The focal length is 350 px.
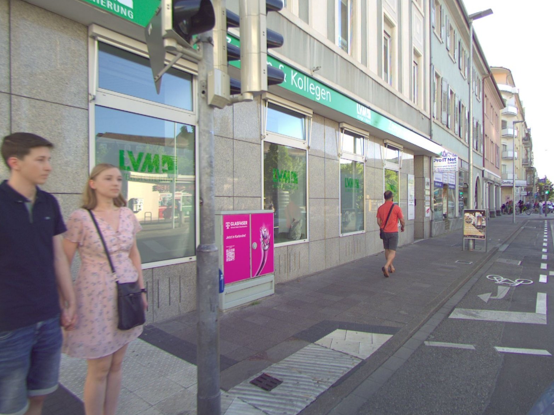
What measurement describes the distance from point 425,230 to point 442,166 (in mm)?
2810

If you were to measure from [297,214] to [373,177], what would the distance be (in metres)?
3.38

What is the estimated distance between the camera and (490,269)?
7.99 metres

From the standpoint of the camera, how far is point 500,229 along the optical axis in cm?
1726

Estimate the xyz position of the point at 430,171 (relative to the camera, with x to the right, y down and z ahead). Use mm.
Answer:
(6345, -1431, 14378)

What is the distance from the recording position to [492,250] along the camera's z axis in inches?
405

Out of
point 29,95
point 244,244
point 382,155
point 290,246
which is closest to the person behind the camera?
point 29,95

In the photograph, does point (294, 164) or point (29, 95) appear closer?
point (29, 95)

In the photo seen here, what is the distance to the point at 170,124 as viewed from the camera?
533 centimetres

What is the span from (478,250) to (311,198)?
6437 millimetres

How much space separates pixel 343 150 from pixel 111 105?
5.44m

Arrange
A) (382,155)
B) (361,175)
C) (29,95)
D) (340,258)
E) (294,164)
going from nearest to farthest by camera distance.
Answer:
(29,95)
(294,164)
(340,258)
(361,175)
(382,155)

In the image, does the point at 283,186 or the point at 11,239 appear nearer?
the point at 11,239

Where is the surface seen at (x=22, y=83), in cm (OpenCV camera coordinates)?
(-236, -111, 330)

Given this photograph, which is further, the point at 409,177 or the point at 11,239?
the point at 409,177

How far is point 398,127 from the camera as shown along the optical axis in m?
10.0

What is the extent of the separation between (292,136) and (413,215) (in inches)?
296

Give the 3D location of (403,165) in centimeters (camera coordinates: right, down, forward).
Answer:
(428, -135, 1175)

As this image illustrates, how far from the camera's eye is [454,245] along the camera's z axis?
1148cm

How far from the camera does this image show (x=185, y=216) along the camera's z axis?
5.10m

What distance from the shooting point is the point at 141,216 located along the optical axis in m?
2.45

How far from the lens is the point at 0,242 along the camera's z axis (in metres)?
1.67

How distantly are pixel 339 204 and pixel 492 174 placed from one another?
27153 mm
